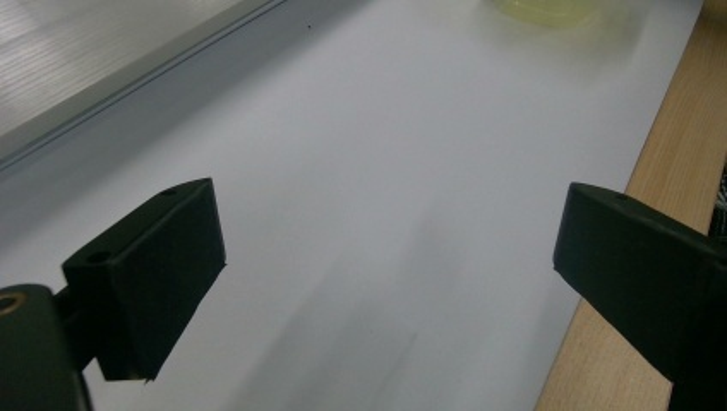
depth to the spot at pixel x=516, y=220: 166 millimeters.
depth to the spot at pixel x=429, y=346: 134 millimeters.
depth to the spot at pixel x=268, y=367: 128 millimeters.
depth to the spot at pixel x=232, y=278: 146 millimeters.
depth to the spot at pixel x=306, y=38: 238 millimeters.
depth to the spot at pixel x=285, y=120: 197 millimeters.
